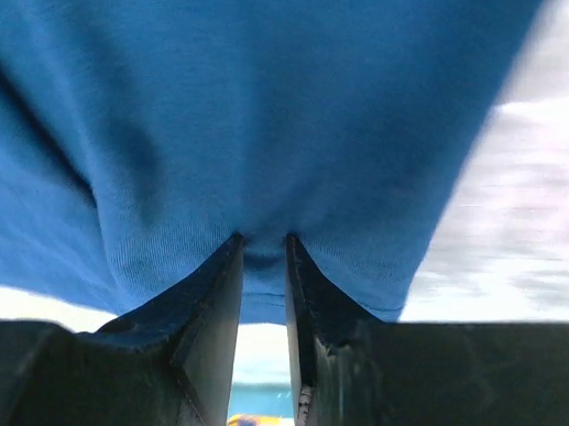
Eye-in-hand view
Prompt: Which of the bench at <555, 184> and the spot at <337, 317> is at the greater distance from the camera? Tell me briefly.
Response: the bench at <555, 184>

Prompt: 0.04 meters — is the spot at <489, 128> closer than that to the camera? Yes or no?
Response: No.

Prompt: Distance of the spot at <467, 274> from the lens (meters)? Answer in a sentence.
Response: The depth is 0.159 meters.

